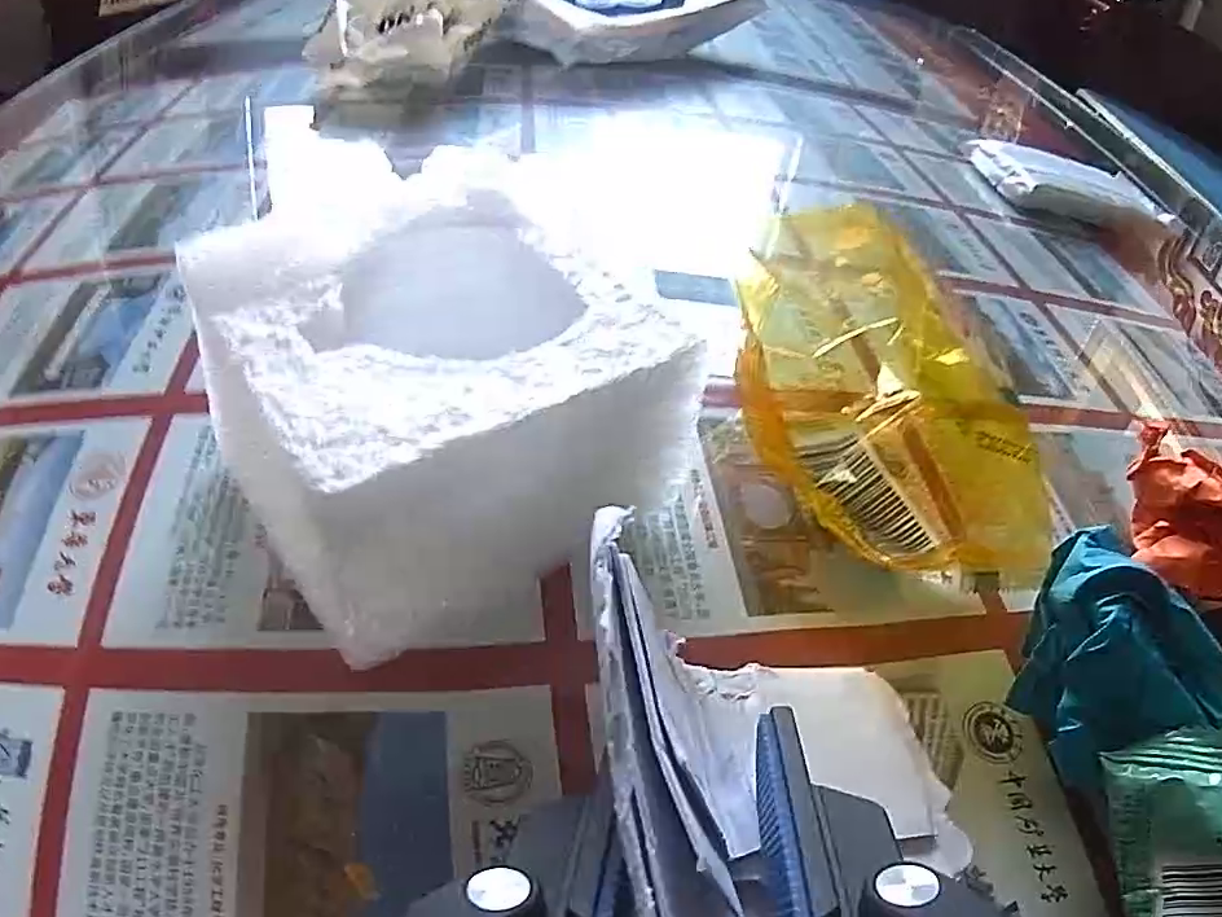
Hey, the place where the yellow wrapper @ (873, 409) is: how would the white foam block @ (440, 374) have to move to get there, in the camera's left/right, up/down and forward/back?
7.8 cm right, 0.2 cm down, 2.7 cm forward

Is the yellow wrapper narrow enough for a 2 cm grip? Return a boolean.
false

